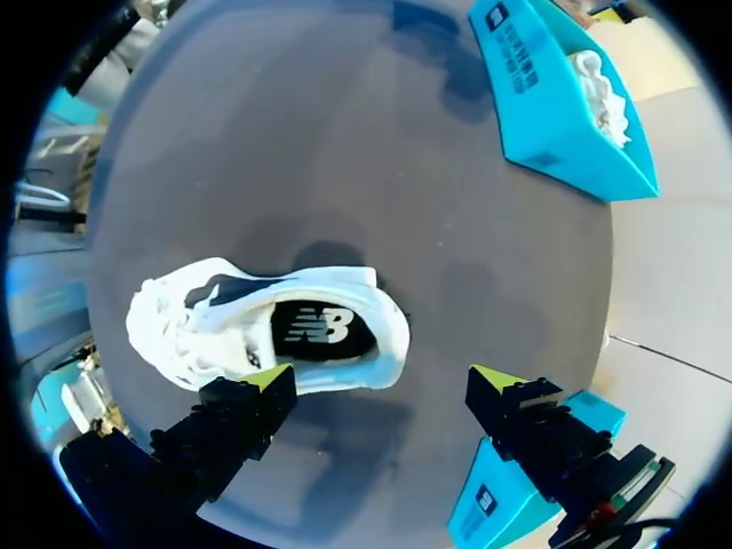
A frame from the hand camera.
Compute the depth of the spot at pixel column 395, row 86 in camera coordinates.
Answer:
Roughly 21.6 centimetres
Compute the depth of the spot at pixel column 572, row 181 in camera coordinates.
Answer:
Roughly 26.3 centimetres
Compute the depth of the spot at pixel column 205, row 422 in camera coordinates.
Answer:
Roughly 4.9 centimetres
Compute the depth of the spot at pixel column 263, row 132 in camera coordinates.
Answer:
Roughly 19.7 centimetres
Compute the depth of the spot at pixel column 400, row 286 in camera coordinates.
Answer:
Roughly 24.4 centimetres
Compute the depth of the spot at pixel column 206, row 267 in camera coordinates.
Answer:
Roughly 18.4 centimetres
